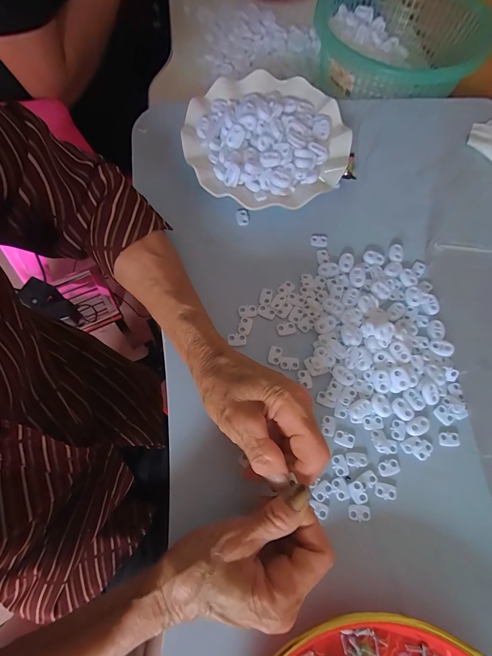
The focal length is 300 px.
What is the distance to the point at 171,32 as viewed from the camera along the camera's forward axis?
664mm

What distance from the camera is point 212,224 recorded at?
0.391 m

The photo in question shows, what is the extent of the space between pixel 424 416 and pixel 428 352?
6.6 cm

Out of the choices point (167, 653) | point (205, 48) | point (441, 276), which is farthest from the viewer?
point (205, 48)

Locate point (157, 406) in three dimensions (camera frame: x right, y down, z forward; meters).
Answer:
(-0.118, 0.109, 0.379)

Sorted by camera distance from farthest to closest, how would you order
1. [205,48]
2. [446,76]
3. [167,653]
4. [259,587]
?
1. [205,48]
2. [446,76]
3. [167,653]
4. [259,587]

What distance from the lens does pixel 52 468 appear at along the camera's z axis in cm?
25.8

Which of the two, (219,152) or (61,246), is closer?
(61,246)

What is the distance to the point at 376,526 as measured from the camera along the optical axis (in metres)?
0.232

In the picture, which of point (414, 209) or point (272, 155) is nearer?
point (272, 155)

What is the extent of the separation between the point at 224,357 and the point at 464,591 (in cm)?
26.7

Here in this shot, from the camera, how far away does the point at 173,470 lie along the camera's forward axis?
24.1 cm

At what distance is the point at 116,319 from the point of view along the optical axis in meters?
0.887

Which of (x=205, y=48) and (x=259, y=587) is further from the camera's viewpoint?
(x=205, y=48)

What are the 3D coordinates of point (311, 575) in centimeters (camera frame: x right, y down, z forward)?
(3.8, 14.8, 15.6)

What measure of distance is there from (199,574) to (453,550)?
214 millimetres

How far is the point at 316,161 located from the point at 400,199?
0.377 ft

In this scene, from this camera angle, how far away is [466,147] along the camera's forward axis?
434 mm

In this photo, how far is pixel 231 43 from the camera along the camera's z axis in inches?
24.86

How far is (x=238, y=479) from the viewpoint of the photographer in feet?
0.789

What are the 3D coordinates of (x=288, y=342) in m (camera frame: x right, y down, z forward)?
(0.040, 0.022, 0.303)

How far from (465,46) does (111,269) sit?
640 millimetres

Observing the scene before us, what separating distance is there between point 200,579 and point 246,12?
86.0cm
